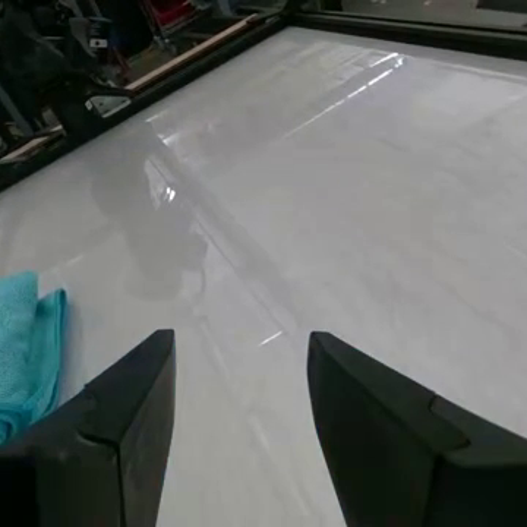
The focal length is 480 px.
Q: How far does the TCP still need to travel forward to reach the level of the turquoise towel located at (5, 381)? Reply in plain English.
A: Ignoring sideways offset, the turquoise towel is ahead of the fingertips along the tool axis by 17cm.
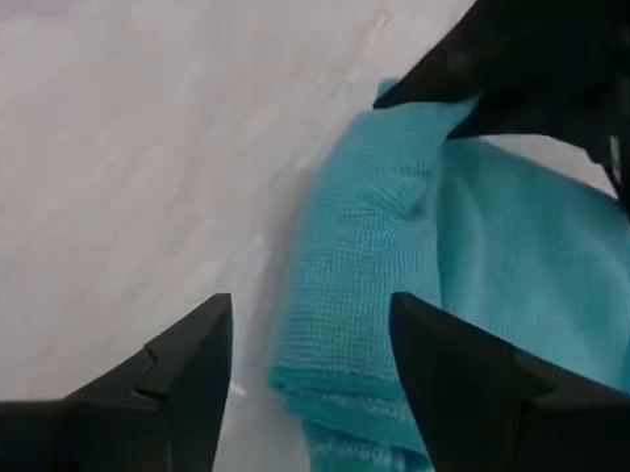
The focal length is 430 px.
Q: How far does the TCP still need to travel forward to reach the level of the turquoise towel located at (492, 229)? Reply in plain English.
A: Ignoring sideways offset, the turquoise towel is ahead of the fingertips along the tool axis by 9cm.
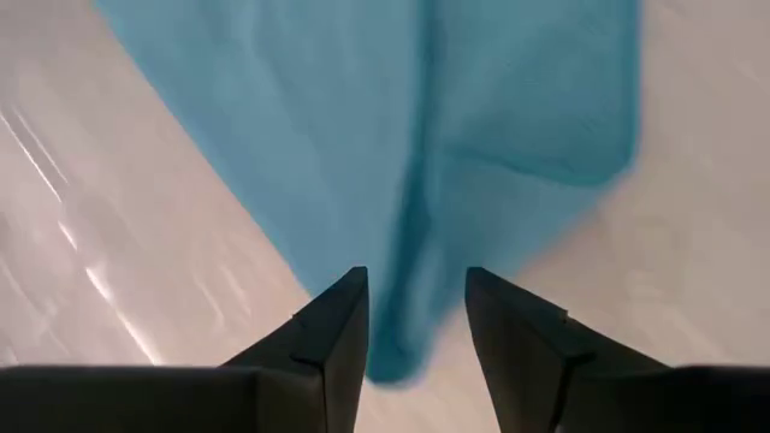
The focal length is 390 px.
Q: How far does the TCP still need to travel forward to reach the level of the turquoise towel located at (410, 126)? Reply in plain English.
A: Ignoring sideways offset, the turquoise towel is ahead of the fingertips along the tool axis by 8cm.
